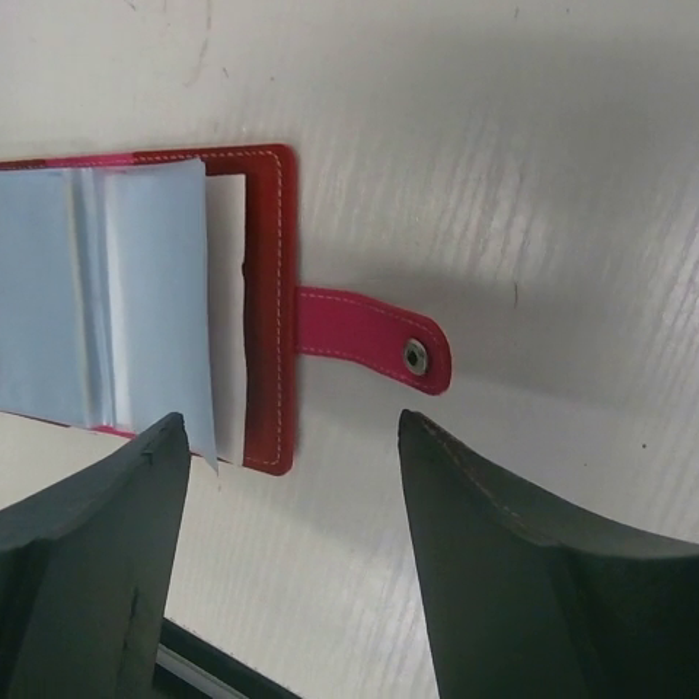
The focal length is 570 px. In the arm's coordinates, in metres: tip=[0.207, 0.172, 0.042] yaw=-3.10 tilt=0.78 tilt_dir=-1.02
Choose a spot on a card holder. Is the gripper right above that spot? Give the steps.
Card holder: at (290, 319)
Where the gripper would land: (342, 392)
Offset right in the image ~ -0.017 m
Offset up in the image ~ 0.023 m
Image right, in the arm's axes = (cos(yaw), sin(yaw)) = (cos(-3.10), sin(-3.10)) = (-0.999, -0.042)
Image up, in the arm's axes = (-sin(yaw), cos(yaw)) = (0.042, -0.999)
Move = offset right * image right + offset up * image up = -0.017 * (-0.999, -0.042) + 0.023 * (0.042, -0.999) = (0.018, -0.022) m
Target = tip + move = (0.207, 0.172) + (0.018, -0.022) = (0.225, 0.150) m
Length of the move = sqrt(0.018**2 + (-0.022)**2) = 0.028 m
Lined up (within 0.02 m)? 0.028 >= 0.02, so no
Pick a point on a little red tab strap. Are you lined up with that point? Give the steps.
Little red tab strap: at (348, 326)
Where the gripper would land: (342, 392)
Offset right in the image ~ 0.003 m
Offset up in the image ~ 0.022 m
Image right, in the arm's axes = (cos(yaw), sin(yaw)) = (cos(-3.10), sin(-3.10)) = (-0.999, -0.042)
Image up, in the arm's axes = (-sin(yaw), cos(yaw)) = (0.042, -0.999)
Move = offset right * image right + offset up * image up = 0.003 * (-0.999, -0.042) + 0.022 * (0.042, -0.999) = (-0.002, -0.022) m
Target = tip + move = (0.207, 0.172) + (-0.002, -0.022) = (0.205, 0.150) m
Length of the move = sqrt((-0.002)**2 + (-0.022)**2) = 0.022 m
Lined up (within 0.02 m)? 0.022 >= 0.02, so no
